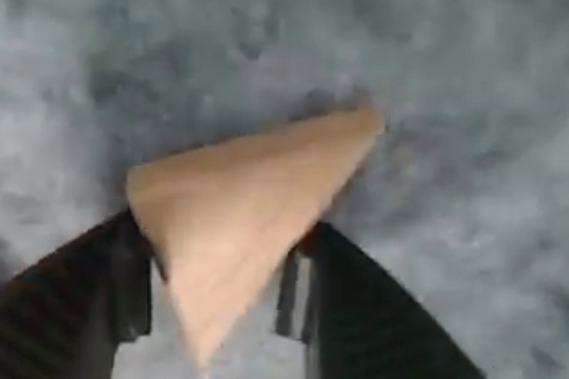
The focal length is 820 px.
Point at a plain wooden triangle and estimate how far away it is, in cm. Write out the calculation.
Pixel: (247, 190)
Edges: (180, 153), (295, 243)
Span in pixels = √((295 - 180)² + (243 - 153)²) = 146 px
Real span ≈ 2.1 cm
Depth = focal length × real span / span in pixels = 820 × 2.1 / 146 = 11.8 cm
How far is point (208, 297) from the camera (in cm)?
12.0
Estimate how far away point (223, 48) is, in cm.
11.2
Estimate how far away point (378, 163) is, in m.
0.127
